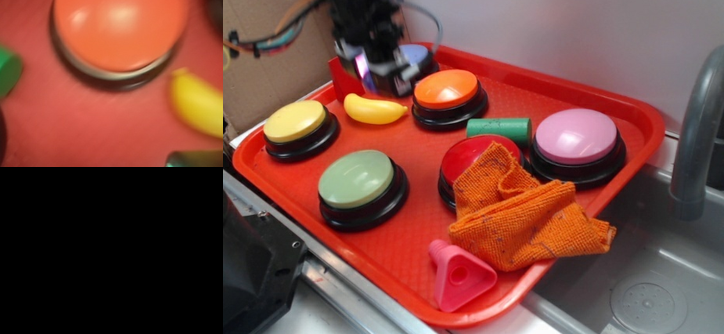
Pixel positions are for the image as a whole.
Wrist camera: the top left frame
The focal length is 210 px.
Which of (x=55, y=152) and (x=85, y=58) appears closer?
(x=85, y=58)

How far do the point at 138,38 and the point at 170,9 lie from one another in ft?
0.08

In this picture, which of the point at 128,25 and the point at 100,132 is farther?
the point at 100,132

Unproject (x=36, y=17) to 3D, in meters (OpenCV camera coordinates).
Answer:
(-0.052, -0.046, 0.149)

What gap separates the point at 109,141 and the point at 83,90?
4.0 centimetres

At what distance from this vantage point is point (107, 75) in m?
0.12

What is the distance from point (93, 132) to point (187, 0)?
11.8cm

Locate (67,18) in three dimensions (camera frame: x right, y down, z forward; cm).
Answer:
(-2.3, -3.4, 11.5)

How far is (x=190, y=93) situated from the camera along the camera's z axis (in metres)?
0.13

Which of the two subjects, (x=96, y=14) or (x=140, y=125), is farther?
(x=140, y=125)

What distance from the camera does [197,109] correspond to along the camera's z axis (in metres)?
0.13

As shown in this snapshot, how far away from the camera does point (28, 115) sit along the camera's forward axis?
0.14 metres

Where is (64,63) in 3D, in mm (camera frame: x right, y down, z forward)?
(-32, -14, 146)

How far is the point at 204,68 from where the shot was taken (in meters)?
0.15

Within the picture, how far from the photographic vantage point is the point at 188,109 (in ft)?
0.43

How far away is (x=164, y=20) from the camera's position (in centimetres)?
11.9

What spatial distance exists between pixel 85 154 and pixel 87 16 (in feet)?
0.28

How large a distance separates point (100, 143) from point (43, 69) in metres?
0.06

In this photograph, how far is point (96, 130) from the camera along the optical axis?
14.1 cm

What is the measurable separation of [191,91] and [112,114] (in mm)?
53

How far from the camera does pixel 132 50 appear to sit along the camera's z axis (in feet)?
0.38
